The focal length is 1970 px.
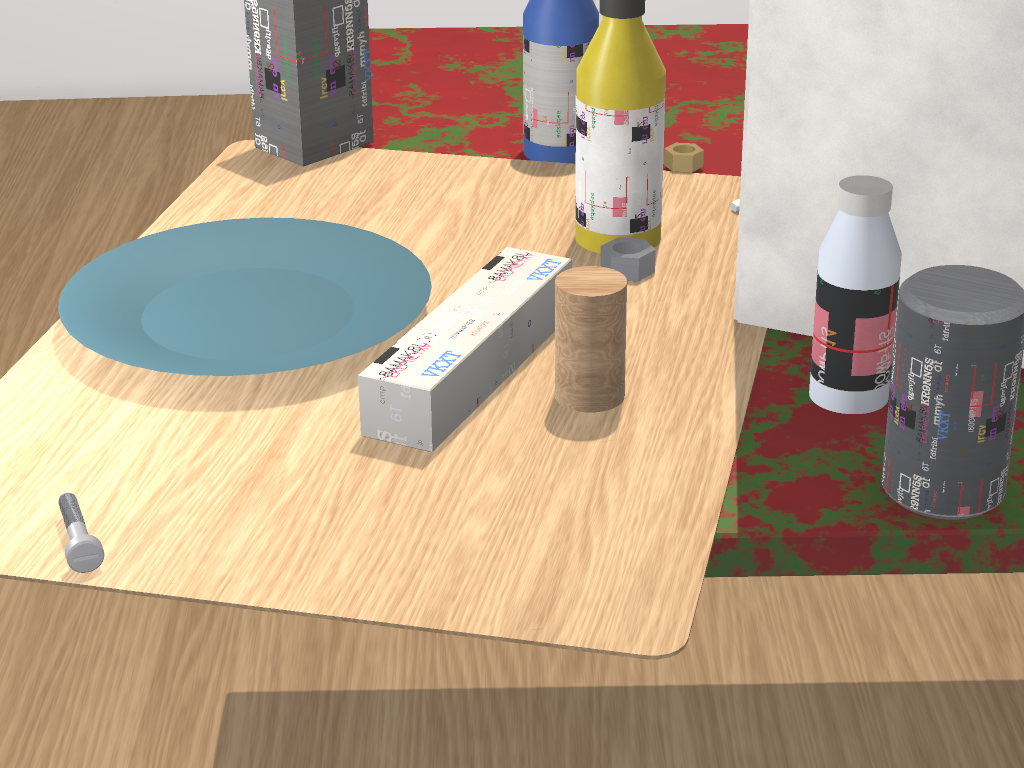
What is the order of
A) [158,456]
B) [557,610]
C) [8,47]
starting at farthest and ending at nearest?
[8,47] > [158,456] > [557,610]

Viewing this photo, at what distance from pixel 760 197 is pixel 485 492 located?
277 millimetres

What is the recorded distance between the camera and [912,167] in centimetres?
115.8

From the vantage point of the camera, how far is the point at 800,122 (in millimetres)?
1176

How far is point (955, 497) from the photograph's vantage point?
3.396 feet

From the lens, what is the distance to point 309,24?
4.768 feet

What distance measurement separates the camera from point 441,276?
4.325 feet

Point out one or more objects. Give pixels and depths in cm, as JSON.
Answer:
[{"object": "nut", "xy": [683, 157], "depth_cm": 147.4}, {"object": "box", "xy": [461, 351], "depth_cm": 113.1}]

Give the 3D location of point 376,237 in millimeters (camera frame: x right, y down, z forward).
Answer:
(-91, -99, 1329)

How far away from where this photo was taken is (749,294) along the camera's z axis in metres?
1.241

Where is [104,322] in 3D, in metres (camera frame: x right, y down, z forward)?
(-0.255, -0.038, 1.233)

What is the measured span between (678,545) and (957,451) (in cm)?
15.3

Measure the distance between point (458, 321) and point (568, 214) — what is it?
10.57 inches

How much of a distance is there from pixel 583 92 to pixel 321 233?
20.2 cm

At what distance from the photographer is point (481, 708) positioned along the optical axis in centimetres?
203.5

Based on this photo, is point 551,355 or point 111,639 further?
point 111,639

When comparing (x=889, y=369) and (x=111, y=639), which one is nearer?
(x=889, y=369)

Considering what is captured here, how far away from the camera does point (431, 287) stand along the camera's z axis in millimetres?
1257
